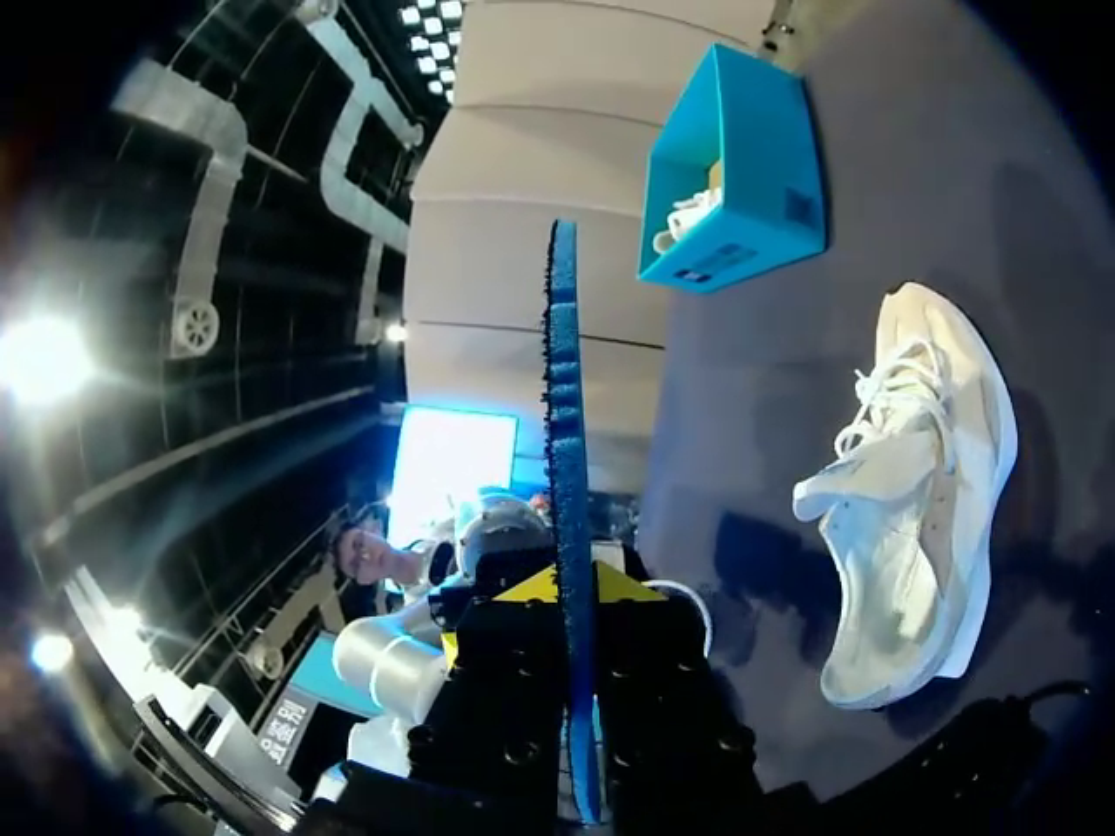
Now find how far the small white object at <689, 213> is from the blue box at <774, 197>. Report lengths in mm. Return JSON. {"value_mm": 188}
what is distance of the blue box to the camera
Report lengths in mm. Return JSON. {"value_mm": 295}
